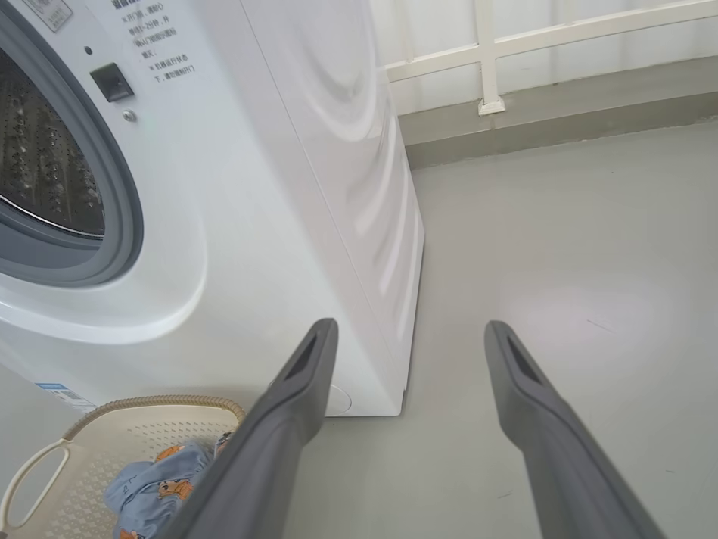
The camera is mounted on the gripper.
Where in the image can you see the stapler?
No stapler in this image.
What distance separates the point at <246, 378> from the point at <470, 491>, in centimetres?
29.8 cm.
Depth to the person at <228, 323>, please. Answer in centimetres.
Can't see any person.
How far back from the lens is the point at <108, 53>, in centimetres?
25.3 cm.
